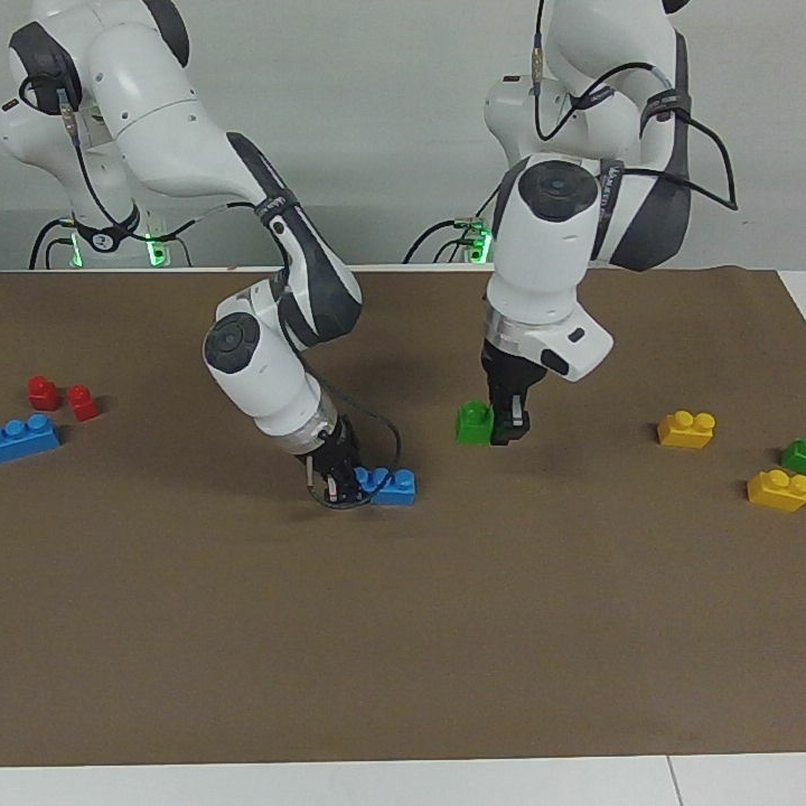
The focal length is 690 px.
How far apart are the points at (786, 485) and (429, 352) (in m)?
0.540
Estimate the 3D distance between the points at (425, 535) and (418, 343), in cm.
34.6
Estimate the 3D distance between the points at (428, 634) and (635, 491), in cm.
37.4
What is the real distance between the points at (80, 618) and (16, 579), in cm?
10.7
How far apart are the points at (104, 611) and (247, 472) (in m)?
0.266
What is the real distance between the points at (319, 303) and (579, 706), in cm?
56.8
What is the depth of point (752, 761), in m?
0.789
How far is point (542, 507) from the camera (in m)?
0.975
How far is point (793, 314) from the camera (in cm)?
120.5
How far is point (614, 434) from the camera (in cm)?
104.2
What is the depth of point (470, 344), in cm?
115.2
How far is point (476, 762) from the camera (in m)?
0.783
